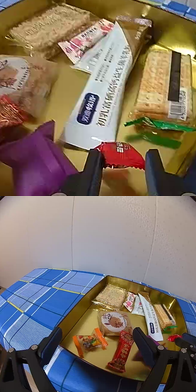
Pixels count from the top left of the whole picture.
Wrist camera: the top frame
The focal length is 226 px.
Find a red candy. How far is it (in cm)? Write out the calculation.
Pixel: (121, 154)
Edges: (119, 168), (120, 141)
Size in the image = √((120 - 119)² + (168 - 141)²) = 27 px
True size ≈ 1.6 cm
Distance from the camera = focal length × true size / size in the image = 226 × 1.6 / 27 = 13.4 cm
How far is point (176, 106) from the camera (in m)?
0.18
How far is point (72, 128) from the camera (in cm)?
18.7
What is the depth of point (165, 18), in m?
0.25
